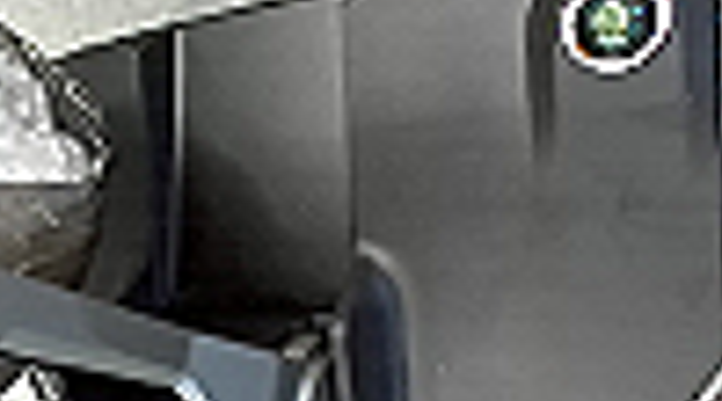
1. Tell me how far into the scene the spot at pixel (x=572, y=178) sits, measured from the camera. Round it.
The depth is 40 cm.
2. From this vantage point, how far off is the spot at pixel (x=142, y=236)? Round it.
That's 55 cm.
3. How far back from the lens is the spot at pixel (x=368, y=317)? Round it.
44 cm or so.
